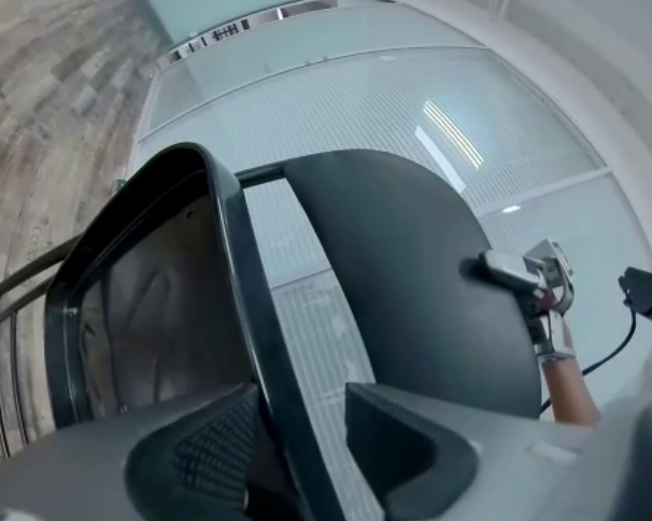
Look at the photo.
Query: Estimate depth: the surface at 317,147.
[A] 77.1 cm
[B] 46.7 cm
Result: [A] 77.1 cm
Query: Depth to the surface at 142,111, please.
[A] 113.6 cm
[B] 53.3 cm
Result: [A] 113.6 cm
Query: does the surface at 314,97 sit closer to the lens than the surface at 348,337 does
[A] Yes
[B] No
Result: [B] No
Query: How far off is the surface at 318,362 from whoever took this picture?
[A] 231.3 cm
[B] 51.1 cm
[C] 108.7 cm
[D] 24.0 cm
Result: [B] 51.1 cm
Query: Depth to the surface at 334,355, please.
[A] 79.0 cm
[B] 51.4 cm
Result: [B] 51.4 cm
